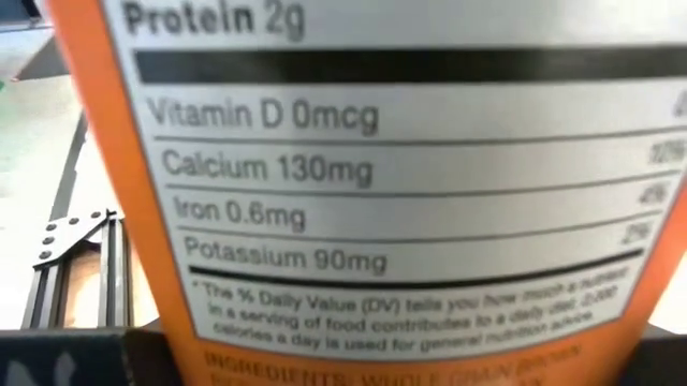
Relative to the camera, the spot at [487, 285] sits at a depth of 3.6 cm.
Relative to the camera, the spot at [49, 339] sits at a depth of 3.4 cm.
Relative to the camera, the spot at [68, 250] sits at a depth of 34.2 cm.
Relative to the camera, the spot at [112, 351] sits at a depth of 3.5 cm.
Relative to the camera, the spot at [271, 316] sits at a depth of 3.9 cm.
Relative to the camera, the spot at [83, 354] sits at a depth of 3.5 cm.
The z-distance from the camera to the spot at [632, 343] is 4.5 cm.
A straight line from the spot at [83, 354] to the spot at [68, 250] would be 39.7 cm long.
